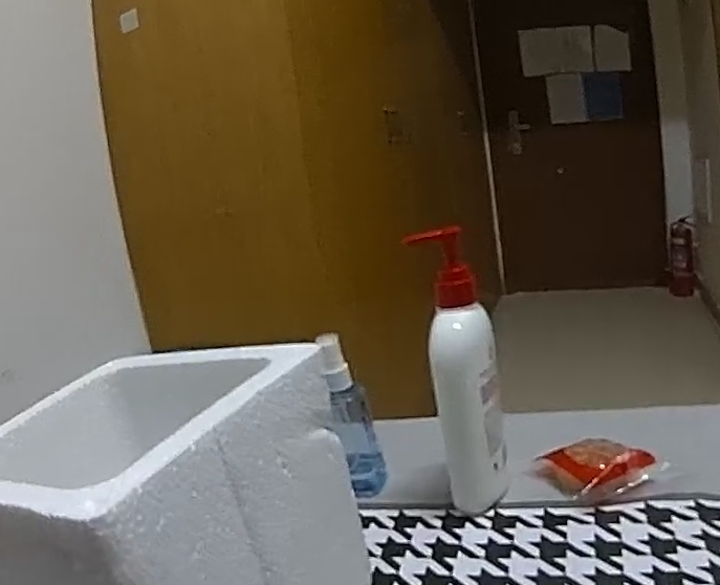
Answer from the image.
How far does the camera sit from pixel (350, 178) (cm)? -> ~179.1cm
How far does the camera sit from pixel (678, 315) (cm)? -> ~311.8cm
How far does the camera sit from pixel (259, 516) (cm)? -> ~27.8cm
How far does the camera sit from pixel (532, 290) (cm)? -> ~398.0cm
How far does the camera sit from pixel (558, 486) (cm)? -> ~44.5cm
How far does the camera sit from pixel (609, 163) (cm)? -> ~361.8cm
